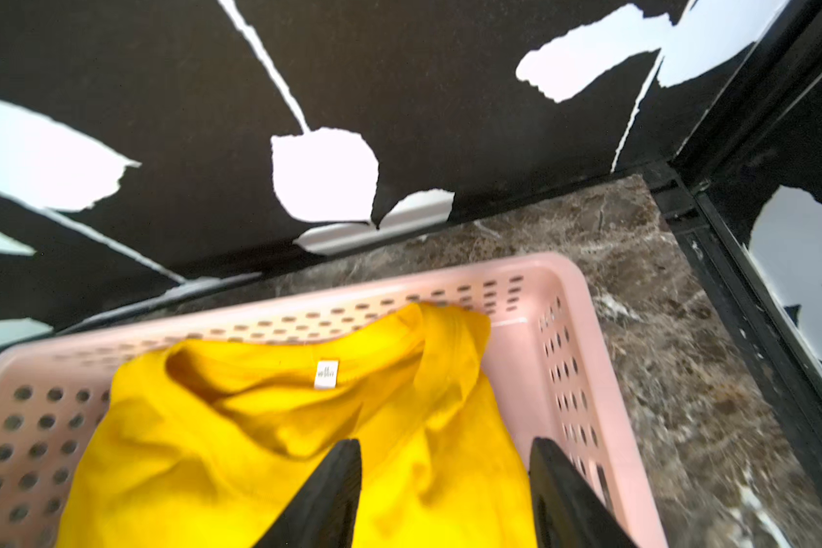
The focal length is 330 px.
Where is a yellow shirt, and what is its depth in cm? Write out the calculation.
Location: (219, 429)
Opposite edges: (99, 426), (503, 426)
Apparent size = 503 − 99 = 404 px
True size ≈ 24.0 cm
Depth = focal length × true size / apparent size = 330 × 24.0 / 404 = 19.6 cm
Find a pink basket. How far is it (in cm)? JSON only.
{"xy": [537, 293], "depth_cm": 19.2}
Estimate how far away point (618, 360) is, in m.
0.222
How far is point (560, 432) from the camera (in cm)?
19.9
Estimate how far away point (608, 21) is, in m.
0.172
